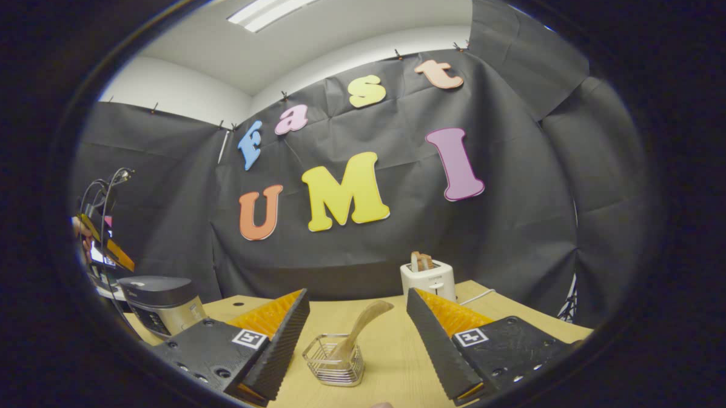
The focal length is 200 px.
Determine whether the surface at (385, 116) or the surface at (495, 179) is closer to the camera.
surface at (495, 179)
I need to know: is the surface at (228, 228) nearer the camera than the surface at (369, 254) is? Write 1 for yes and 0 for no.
0
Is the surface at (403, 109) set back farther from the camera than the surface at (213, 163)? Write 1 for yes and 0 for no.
0
